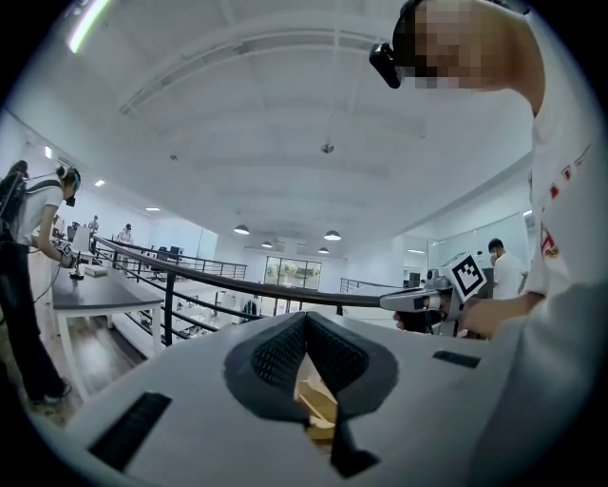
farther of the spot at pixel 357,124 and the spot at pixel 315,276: The spot at pixel 315,276.
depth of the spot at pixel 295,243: 7.09 meters.
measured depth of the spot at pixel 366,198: 4.17 meters.
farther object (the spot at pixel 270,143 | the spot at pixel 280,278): The spot at pixel 280,278.
